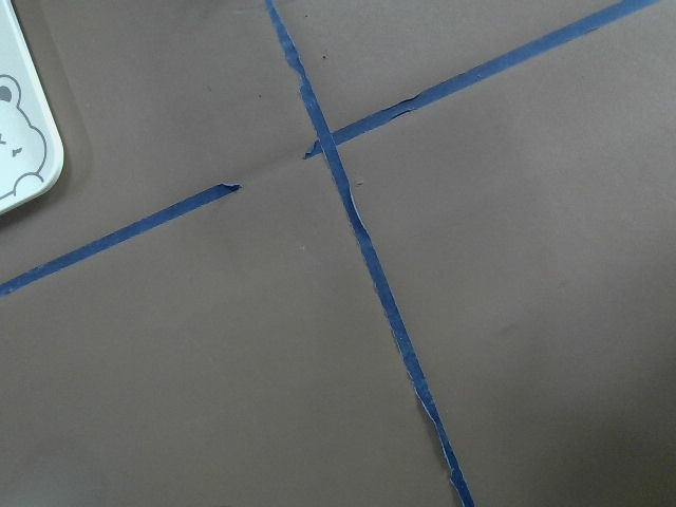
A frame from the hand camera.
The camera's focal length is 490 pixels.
Q1. What is the true 3D distance from the spot at pixel (343, 282) to the spot at pixel (362, 375)?
(A) 35 mm
(B) 69 mm
A1. B

Q2. What's the straight distance from the spot at pixel (578, 348) over to the spot at pixel (364, 381)?
(A) 148 mm
(B) 295 mm
A2. A

Q3. The spot at pixel (578, 348) or the spot at pixel (117, 57), farther from camera?
(A) the spot at pixel (578, 348)
(B) the spot at pixel (117, 57)
A3. B

Q4. is the spot at pixel (624, 85) behind the spot at pixel (204, 98) depth-wise
(A) Yes
(B) No
A4. B

